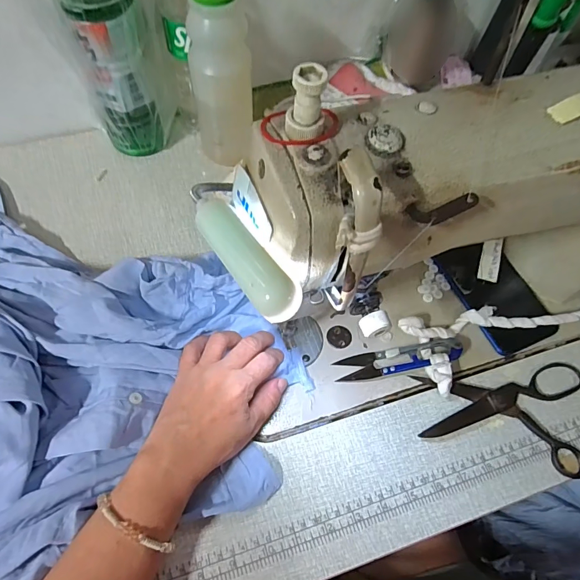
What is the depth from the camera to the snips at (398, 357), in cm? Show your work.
Edge pixels: (338, 380), (462, 355)
Actual size across the line of sight ~ 12.1 cm
Size in the image = sqrt((462 - 338)**2 + (380 - 355)**2) = 126 px
Focal length ~ 400 px
Distance = focal length * actual size / size in the image = 400 * 12.1 / 126 = 38.4 cm
